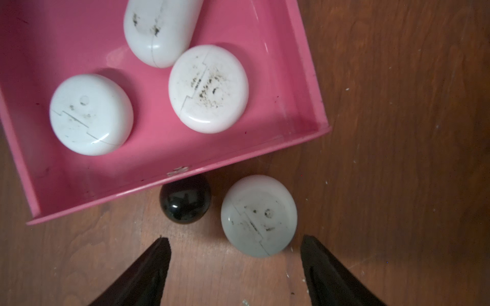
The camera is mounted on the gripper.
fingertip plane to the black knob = 15 millimeters.
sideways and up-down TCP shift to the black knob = Left 32 millimeters, up 22 millimeters.
